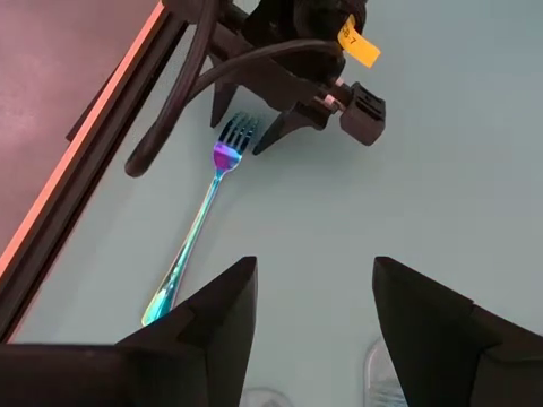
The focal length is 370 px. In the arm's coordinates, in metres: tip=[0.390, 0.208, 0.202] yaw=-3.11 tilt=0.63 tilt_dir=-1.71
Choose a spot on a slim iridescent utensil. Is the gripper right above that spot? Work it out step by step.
Slim iridescent utensil: pixel (238, 131)
Going straight down, the gripper lands at: (264, 294)
Error right in the image ≈ -0.025 m
Error up in the image ≈ 0.141 m
Image right, in the arm's axes = (cos(yaw), sin(yaw)) = (cos(-3.11), sin(-3.11)) = (-1.000, -0.032)
Image up, in the arm's axes = (-sin(yaw), cos(yaw)) = (0.032, -1.000)
Move = error right * image right + error up * image up = -0.025 * (-1.000, -0.032) + 0.141 * (0.032, -1.000) = (0.030, -0.140) m
New position = tip + move = (0.390, 0.208) + (0.030, -0.140) = (0.420, 0.068) m
Distance to move = sqrt(0.030^2 + (-0.140)^2) = 0.143 m
Lined up (within 0.02 m)? 0.143 >= 0.02, so no
